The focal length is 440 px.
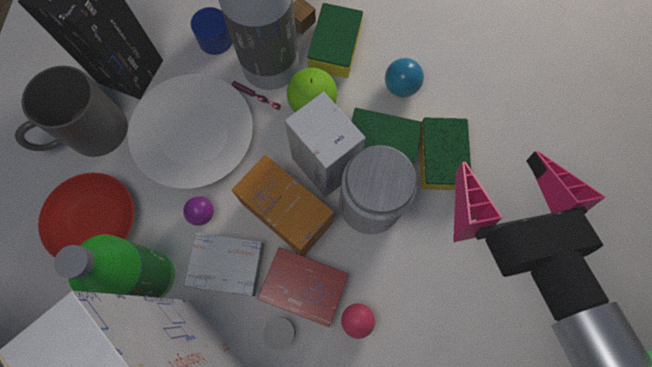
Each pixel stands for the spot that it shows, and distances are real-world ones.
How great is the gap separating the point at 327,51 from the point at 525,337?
18.62 inches

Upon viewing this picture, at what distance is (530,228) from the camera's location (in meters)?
0.346

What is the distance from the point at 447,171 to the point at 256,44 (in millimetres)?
300

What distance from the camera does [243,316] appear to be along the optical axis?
0.577m

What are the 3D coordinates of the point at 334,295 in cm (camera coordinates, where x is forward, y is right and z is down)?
(55.8, 1.1, 14.1)

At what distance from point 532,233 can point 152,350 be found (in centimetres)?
31.0

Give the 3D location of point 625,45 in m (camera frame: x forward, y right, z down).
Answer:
(0.693, 0.473, -0.219)

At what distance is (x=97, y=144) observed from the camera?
1.985ft

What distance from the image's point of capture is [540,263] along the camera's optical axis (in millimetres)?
342

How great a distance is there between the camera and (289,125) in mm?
507

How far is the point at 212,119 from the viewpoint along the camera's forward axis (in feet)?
2.129

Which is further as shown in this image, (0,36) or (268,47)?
(0,36)

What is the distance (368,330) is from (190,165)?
33.0cm

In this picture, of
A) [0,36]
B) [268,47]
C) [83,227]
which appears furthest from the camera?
[0,36]

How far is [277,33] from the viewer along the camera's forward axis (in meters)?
0.544

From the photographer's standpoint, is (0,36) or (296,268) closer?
(296,268)

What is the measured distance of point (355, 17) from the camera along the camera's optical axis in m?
0.659

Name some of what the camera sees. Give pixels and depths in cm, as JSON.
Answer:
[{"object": "box", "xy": [284, 205], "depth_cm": 54.1}, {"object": "ball", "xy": [358, 320], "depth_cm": 53.5}, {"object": "mug", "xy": [64, 105], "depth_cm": 62.2}]
